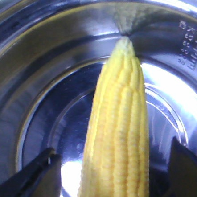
Measured in the wrist cam image, the corn at (117, 134)'s vertical distance from the end effector's aim line is 0.4 in up.
Measured along the approach axis, the fingertips are short of the corn at (117, 134) by 0.5 in.
